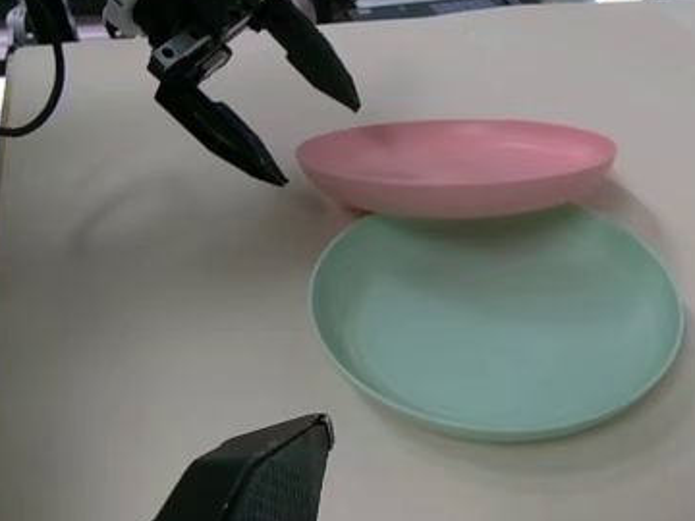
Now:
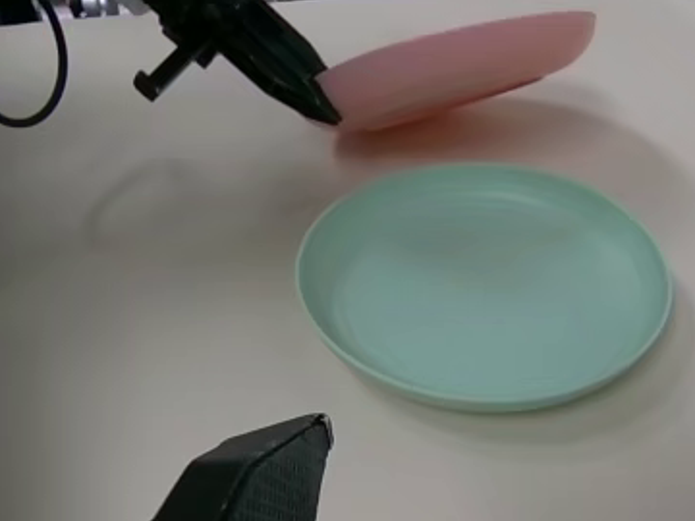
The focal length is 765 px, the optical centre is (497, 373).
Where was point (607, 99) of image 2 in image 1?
[626, 128]
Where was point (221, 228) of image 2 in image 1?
[238, 249]
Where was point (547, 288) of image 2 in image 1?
[559, 317]
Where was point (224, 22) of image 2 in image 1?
moved
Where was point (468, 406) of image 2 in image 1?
[475, 434]
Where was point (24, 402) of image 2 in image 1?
[37, 417]
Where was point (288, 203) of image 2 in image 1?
[305, 226]
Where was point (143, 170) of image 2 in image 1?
[165, 190]
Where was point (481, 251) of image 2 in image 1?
[495, 278]
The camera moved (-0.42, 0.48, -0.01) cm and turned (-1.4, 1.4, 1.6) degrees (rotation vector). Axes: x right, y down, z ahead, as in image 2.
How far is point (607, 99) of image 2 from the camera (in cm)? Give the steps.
Match in image 1: (626, 128)
Lens distortion: small
Corrected for the turn = (626, 128) rotated by (1.4, -1.4, -1.6) degrees = (601, 105)
Parallax in x = 601 - 607 = -6 px, too small to triangulate
Depth: about 55.0 cm
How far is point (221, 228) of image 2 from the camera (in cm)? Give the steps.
Match in image 1: (238, 249)
Lens distortion: small
Corrected for the turn = (238, 249) rotated by (1.4, -1.4, -1.6) degrees = (212, 236)
Parallax in x = 212 - 221 = -9 px, too small to triangulate
Depth: about 41.9 cm
